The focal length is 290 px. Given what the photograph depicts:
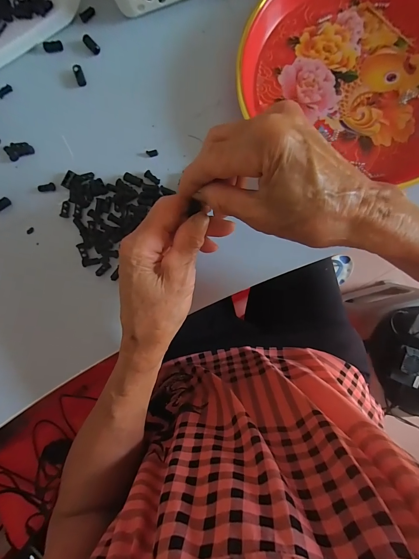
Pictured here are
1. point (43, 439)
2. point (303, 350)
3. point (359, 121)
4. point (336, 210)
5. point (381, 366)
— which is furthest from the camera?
point (381, 366)

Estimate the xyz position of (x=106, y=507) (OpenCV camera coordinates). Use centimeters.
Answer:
(-9.3, 20.7, 26.2)

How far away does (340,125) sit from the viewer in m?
0.277

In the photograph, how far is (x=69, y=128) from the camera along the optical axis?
29.8 centimetres

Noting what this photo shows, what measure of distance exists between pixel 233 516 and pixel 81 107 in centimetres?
37.6

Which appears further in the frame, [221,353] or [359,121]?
[221,353]

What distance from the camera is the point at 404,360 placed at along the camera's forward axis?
60.5 centimetres

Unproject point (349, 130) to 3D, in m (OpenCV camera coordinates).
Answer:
(0.134, -0.143, 0.277)

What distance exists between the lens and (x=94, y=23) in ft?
0.987

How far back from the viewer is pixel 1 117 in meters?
0.303

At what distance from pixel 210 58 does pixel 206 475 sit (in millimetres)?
385

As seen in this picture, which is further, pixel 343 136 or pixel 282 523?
pixel 343 136

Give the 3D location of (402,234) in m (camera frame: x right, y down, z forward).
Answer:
(0.107, -0.025, 0.161)

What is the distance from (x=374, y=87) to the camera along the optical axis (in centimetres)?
27.5

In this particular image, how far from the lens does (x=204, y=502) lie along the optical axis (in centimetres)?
20.2

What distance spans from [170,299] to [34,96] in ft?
0.900

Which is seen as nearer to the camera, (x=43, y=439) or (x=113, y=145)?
(x=113, y=145)

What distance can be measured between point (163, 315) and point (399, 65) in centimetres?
31.8

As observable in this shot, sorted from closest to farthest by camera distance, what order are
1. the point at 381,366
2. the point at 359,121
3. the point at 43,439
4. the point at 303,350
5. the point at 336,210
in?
the point at 336,210 → the point at 359,121 → the point at 303,350 → the point at 43,439 → the point at 381,366

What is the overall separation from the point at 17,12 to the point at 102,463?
0.445 m

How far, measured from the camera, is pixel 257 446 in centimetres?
23.5

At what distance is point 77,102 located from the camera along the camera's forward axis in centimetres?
29.8

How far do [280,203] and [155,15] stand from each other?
0.911ft
